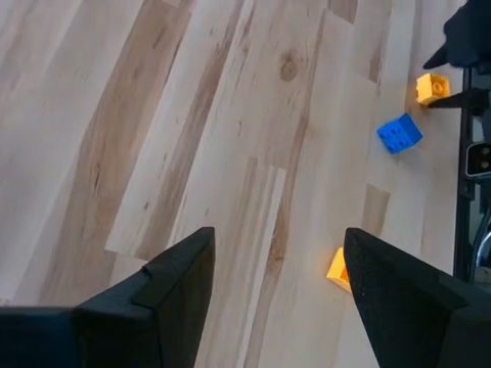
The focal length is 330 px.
the orange-yellow block at 433,85 aperture needed = 3.8 centimeters
the blue block at 399,133 / the orange-yellow block at 433,85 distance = 9.4 centimeters
